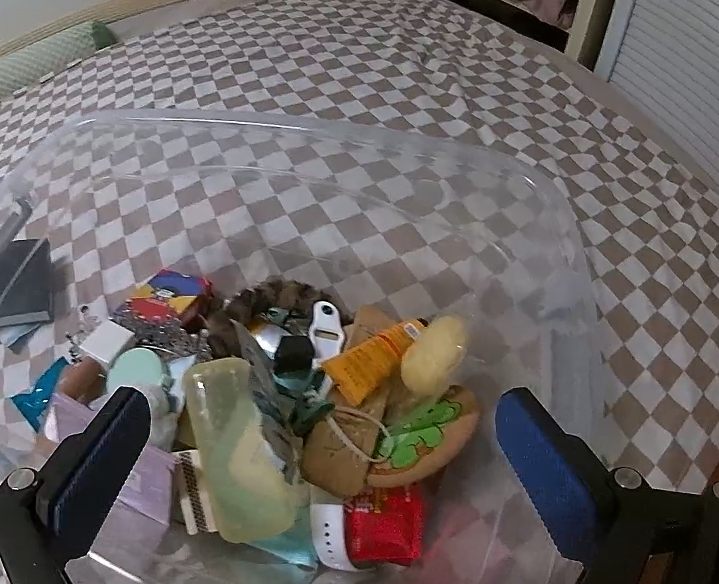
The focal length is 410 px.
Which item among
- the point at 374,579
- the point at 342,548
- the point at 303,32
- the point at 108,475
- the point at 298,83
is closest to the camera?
the point at 108,475

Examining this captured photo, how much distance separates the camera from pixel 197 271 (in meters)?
0.414

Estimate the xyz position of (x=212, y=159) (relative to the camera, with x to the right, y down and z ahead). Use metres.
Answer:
(-0.103, -0.094, 0.266)

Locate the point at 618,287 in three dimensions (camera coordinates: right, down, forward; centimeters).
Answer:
(30.3, -0.2, 40.9)

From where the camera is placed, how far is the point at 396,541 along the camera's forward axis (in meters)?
0.244

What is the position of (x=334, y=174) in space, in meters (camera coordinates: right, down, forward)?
(-0.015, -0.077, 0.260)

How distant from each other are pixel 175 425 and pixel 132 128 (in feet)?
0.693

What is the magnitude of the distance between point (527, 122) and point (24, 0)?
1.238m

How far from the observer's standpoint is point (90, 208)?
0.461 meters

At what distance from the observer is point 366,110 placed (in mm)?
593

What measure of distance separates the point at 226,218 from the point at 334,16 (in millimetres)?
667

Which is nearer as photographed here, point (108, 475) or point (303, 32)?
point (108, 475)

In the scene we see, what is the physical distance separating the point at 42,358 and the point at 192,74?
0.583 metres

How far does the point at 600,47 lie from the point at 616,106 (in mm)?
177

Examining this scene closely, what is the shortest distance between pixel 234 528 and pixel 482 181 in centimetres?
25.5

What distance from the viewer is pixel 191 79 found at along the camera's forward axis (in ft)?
2.108

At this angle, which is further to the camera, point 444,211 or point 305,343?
point 305,343

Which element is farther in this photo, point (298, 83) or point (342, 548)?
point (298, 83)

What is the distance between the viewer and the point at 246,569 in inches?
9.60

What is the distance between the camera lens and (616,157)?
1.819 ft

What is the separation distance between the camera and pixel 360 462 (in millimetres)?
239

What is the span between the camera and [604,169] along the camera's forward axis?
1.756ft

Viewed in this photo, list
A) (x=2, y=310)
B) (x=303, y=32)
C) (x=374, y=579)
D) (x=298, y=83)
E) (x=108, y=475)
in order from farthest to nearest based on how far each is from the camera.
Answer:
(x=303, y=32) → (x=298, y=83) → (x=2, y=310) → (x=374, y=579) → (x=108, y=475)
